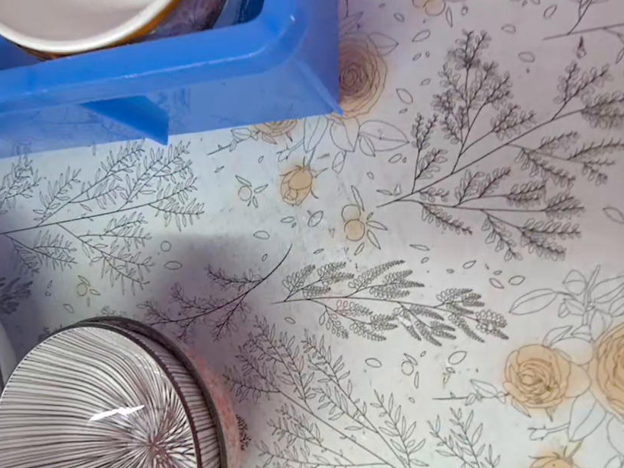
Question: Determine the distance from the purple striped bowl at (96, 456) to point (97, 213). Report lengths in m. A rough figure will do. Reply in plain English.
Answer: The purple striped bowl at (96, 456) and point (97, 213) are 0.13 m apart.

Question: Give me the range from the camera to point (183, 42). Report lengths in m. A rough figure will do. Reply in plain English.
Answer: Seen from the camera, point (183, 42) lies at a depth of 0.18 m.

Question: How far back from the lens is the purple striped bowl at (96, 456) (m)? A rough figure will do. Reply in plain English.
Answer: The photo places the purple striped bowl at (96, 456) at a depth of 0.26 m.

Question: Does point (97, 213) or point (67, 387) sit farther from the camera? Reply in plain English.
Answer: Of the two, point (97, 213) and point (67, 387), the farther is point (97, 213).

